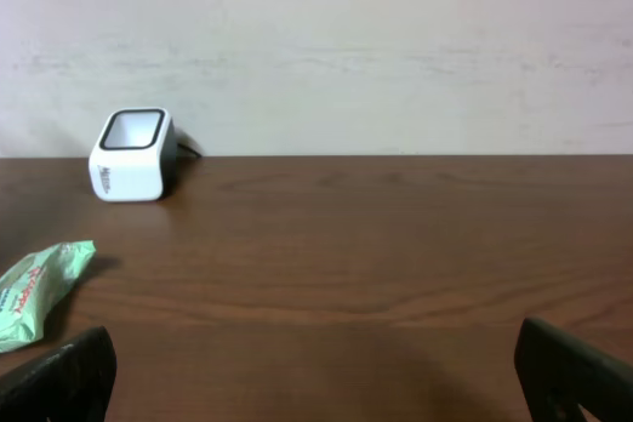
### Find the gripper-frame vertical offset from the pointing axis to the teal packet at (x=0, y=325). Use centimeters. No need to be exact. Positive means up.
-12

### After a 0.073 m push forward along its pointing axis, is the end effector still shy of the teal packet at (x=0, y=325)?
yes

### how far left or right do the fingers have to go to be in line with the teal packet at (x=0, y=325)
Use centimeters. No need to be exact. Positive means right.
-23

